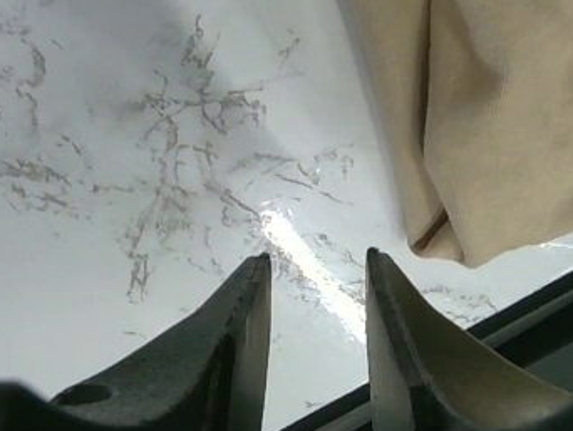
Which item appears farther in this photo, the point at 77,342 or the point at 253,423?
the point at 77,342

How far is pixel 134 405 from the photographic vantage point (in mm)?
71

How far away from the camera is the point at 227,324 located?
10.3 centimetres

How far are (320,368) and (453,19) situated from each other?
13.2 centimetres

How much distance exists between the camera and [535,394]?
0.243ft

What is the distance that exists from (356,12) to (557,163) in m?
0.071

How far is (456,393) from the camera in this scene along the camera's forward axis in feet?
0.247

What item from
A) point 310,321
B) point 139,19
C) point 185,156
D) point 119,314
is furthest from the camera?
point 310,321

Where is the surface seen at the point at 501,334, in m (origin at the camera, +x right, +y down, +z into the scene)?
(0.082, 0.045, 0.248)

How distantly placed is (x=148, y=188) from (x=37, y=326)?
0.056m

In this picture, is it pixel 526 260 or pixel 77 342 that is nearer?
pixel 77 342

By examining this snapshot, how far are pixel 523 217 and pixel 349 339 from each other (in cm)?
7.5

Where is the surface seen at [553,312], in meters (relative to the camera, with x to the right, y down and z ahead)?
(0.102, 0.037, 0.248)

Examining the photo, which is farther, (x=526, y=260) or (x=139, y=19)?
(x=526, y=260)

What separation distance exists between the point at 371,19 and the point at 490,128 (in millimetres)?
41

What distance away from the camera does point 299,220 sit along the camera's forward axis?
18.8 cm

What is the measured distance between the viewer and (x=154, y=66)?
150 millimetres

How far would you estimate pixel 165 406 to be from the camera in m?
0.070

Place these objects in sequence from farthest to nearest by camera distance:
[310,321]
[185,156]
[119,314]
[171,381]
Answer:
[310,321] → [119,314] → [185,156] → [171,381]

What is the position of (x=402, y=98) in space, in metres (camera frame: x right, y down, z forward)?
(0.029, -0.029, 0.163)

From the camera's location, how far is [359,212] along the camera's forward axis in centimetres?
19.1

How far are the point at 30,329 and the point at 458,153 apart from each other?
12.8 centimetres

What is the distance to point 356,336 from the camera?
226 mm
